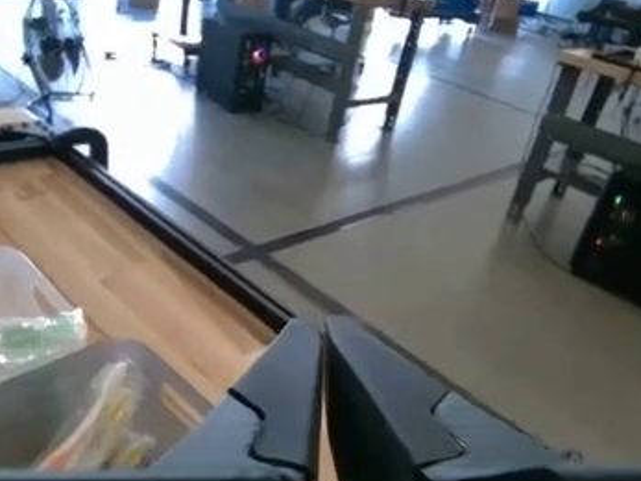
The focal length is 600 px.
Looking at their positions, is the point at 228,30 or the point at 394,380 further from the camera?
the point at 228,30

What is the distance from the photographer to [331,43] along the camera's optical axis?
3436 mm

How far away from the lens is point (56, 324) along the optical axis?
37.6cm

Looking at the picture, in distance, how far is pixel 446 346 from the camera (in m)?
2.069

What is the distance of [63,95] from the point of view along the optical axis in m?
3.188

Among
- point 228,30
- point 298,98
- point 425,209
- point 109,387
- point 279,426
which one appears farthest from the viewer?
point 298,98

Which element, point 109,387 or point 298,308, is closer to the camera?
point 109,387

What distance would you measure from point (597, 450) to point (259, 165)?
1.940 meters

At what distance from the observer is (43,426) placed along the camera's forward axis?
37.1cm

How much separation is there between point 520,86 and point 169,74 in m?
2.923

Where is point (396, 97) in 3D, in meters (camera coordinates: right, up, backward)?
(0.473, 0.913, -3.899)

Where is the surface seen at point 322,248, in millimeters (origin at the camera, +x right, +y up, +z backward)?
(2, -34, -2461)

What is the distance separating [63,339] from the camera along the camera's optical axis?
37.1 cm

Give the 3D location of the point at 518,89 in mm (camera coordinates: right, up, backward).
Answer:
(1623, 1246, -5124)

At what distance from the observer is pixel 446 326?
216.8 cm

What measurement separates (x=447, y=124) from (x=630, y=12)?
159.7cm

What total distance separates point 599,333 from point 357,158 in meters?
1.586

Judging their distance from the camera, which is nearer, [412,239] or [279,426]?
[279,426]

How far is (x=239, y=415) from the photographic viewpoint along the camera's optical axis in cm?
6.9

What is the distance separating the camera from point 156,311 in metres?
0.551

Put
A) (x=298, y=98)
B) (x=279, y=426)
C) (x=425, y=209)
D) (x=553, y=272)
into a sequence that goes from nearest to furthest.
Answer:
(x=279, y=426), (x=553, y=272), (x=425, y=209), (x=298, y=98)

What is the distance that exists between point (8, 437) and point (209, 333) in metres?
0.210

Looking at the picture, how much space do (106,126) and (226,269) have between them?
274.4 centimetres
